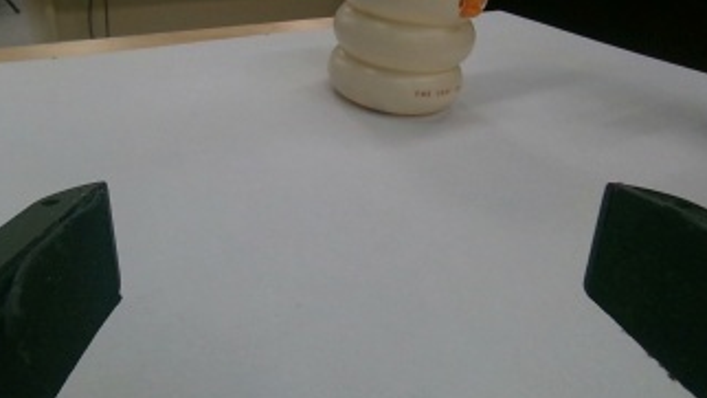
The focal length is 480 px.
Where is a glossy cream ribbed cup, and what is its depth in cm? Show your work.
Location: (402, 25)
Edges: (336, 14), (469, 50)
Size in the image = √((469 − 336)² + (50 − 14)²) = 138 px
Physical size ≈ 9.6 cm
Distance from the camera = focal length × physical size / size in the image = 480 × 9.6 / 138 = 33.4 cm
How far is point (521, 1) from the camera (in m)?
1.03
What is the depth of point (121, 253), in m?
0.20
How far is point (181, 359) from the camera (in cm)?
16.4
